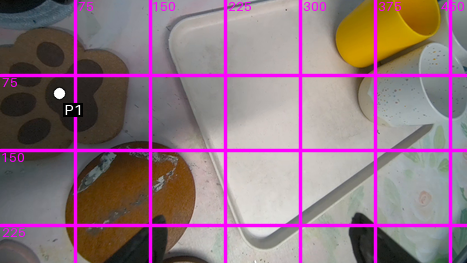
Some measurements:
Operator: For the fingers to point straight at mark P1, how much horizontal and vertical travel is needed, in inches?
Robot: left: 7.5 in / up: 0.9 in
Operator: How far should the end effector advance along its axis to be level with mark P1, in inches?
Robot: 4.4 in
